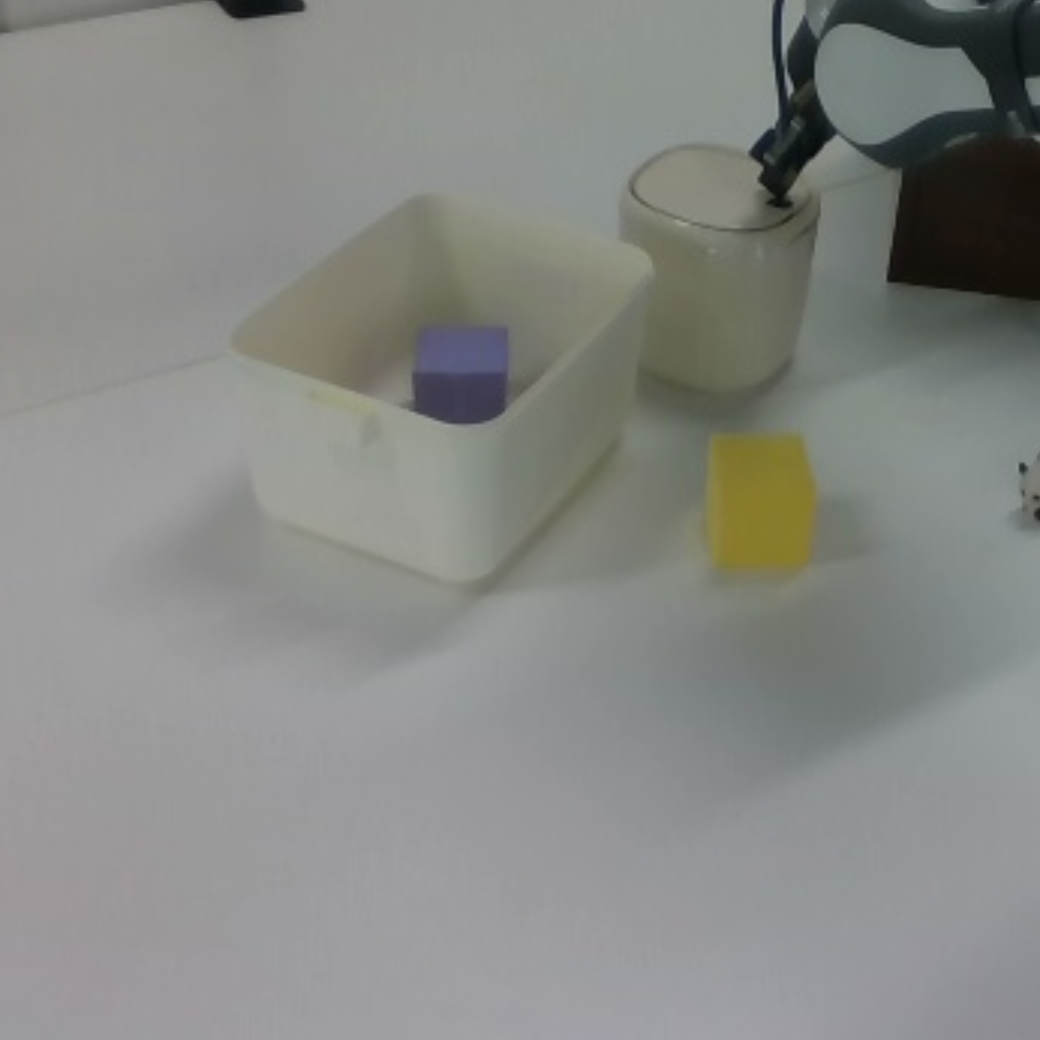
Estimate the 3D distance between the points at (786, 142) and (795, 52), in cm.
6.0
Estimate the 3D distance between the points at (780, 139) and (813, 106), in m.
0.034
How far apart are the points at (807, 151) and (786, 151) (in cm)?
3.4
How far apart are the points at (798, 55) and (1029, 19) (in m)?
0.292
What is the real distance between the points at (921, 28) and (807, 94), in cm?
23.6
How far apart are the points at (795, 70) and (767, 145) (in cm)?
5.4
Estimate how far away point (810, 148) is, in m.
1.211
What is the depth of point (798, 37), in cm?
114.2
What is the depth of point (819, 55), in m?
0.970
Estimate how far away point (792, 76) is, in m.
1.153
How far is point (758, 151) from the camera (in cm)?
117.3
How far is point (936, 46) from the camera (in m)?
0.913
